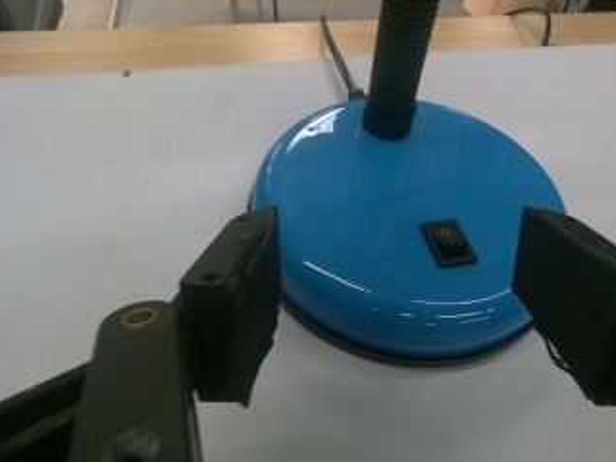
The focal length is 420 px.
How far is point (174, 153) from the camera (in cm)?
21.3
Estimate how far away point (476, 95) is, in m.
0.278
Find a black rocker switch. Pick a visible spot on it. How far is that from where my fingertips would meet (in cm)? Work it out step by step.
Where the fingertips would meet: at (393, 238), depth ≈ 11.2 cm
Black rocker switch: at (451, 247), depth ≈ 15.3 cm
Forward = object depth - fingertip depth = 15.3 - 11.2 = 4.1 cm
Right of the fingertips ≈ 2.5 cm
Down from the fingertips ≈ 0.4 cm
Total distance = sqrt(forward^2 + right^2 + down^2) = sqrt(4.1^2 + 2.5^2 + 0.4^2) = 4.8 cm
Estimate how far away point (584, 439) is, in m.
0.142
